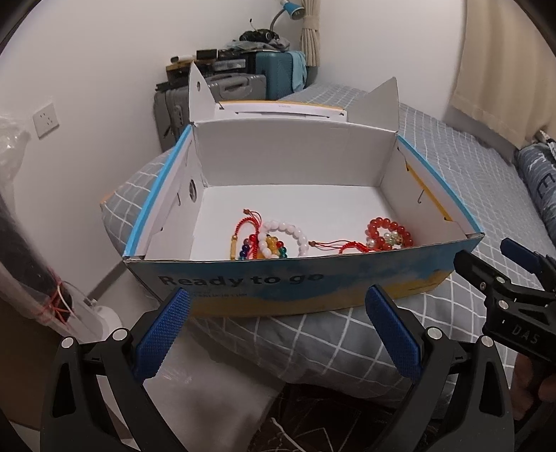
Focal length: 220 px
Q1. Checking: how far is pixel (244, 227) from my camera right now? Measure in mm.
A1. 303 mm

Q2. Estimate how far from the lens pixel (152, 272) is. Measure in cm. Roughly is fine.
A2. 13 cm

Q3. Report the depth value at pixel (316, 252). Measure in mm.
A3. 279 mm

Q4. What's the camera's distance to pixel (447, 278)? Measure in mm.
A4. 249 mm

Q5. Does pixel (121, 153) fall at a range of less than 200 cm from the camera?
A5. Yes

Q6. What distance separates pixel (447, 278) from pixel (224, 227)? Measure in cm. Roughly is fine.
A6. 34 cm

